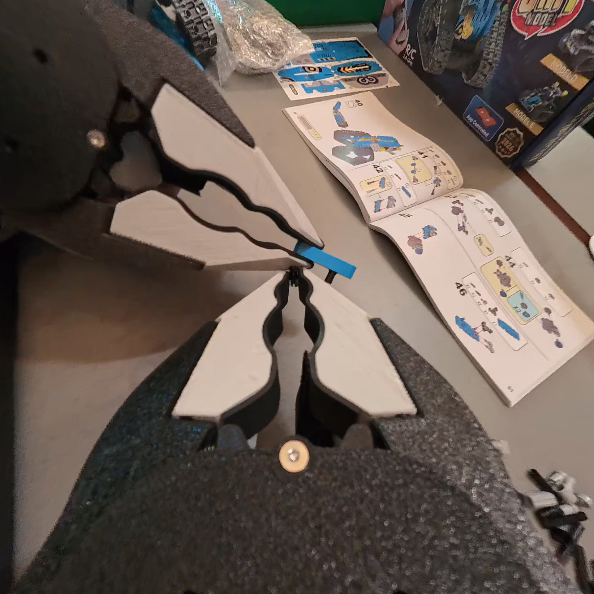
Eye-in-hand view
which of the spot at (135, 414) and the instruction booklet located at (450, 241) does the camera see from farther away instruction booklet located at (450, 241)
Quick one: depth of the spot at (188, 310) in mm? 188
Order the blue-printed sticker sheet located at (334, 67) and the big dark toy-vehicle box located at (514, 64) by distance to the camera: which is closest? big dark toy-vehicle box
Estimate depth: the spot at (526, 354). Give it in mm. 201
Which one's further back, the spot at (478, 113) or the spot at (327, 423)? spot at (478, 113)
